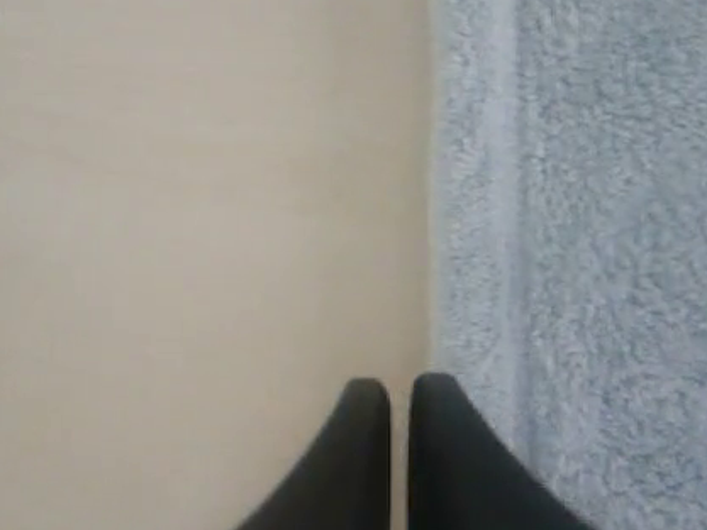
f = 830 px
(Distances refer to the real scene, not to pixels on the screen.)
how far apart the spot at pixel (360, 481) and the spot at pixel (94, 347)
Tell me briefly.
Just about 139 millimeters.
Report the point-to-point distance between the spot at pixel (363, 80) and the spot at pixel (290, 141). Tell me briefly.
Just about 23 millimeters.
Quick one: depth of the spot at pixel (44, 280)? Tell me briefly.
213 millimeters, roughly.
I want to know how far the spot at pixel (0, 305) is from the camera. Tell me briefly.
Maybe 214 millimeters.
